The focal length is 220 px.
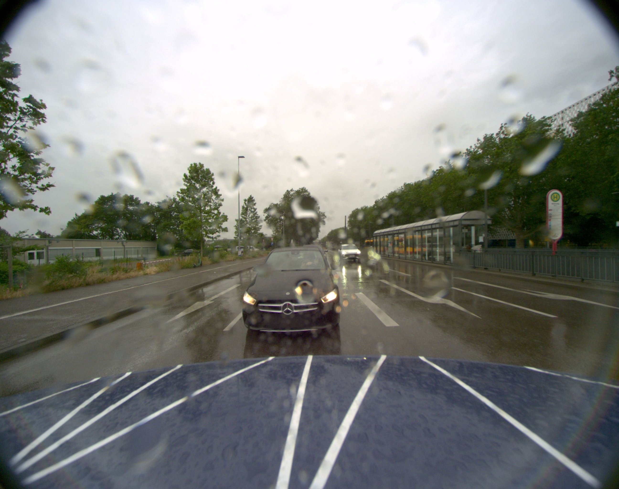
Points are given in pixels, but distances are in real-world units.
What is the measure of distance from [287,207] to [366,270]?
148 feet

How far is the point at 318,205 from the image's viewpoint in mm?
65526

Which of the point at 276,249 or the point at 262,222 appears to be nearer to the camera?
the point at 262,222

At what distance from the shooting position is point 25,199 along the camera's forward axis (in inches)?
307

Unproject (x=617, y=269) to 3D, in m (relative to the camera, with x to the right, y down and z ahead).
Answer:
(8.38, 0.61, 5.94)

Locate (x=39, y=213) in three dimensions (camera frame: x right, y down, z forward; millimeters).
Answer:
(-9833, -1205, 7887)

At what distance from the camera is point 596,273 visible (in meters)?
6.36

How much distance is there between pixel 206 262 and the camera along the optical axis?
18.0 m

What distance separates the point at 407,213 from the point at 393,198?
861cm

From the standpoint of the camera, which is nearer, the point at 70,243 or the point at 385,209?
the point at 70,243

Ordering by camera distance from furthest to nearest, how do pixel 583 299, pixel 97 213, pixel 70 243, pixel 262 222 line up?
pixel 97 213 → pixel 70 243 → pixel 262 222 → pixel 583 299

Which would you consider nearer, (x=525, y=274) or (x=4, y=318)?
(x=4, y=318)

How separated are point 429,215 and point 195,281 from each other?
186ft

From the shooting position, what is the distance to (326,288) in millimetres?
3985

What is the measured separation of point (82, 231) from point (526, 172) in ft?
298

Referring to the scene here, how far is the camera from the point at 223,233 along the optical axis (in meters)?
20.2

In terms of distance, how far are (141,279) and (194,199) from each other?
893 cm

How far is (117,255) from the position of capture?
44.2 meters

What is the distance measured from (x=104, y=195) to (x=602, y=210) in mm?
89134

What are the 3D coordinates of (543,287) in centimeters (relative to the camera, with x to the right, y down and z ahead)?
(770, 133, 720)

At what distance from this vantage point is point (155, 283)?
9.82m

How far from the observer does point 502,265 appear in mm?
9461

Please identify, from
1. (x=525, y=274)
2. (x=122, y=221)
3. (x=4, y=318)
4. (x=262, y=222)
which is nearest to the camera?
(x=4, y=318)
